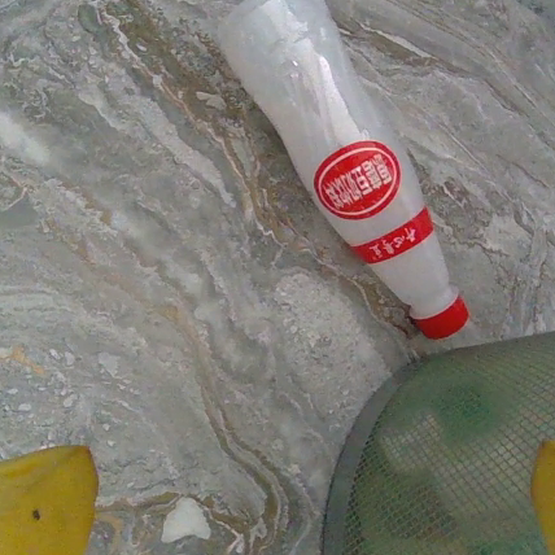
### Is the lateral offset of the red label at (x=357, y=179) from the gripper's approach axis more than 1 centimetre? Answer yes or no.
Yes.

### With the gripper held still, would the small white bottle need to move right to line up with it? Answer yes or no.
Yes.

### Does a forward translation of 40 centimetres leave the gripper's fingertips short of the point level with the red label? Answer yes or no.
No.

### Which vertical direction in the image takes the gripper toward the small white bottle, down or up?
up

